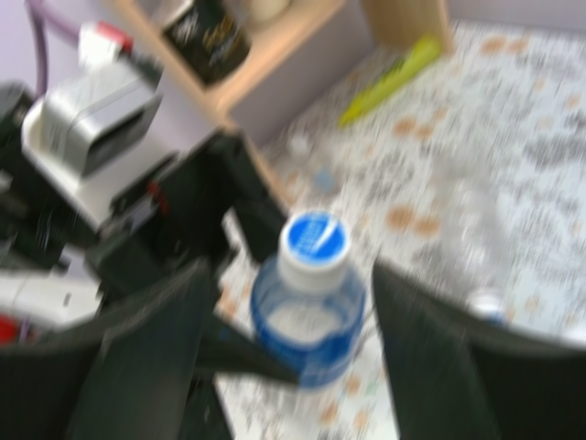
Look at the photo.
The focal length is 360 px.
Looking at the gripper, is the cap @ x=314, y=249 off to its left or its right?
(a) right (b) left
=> a
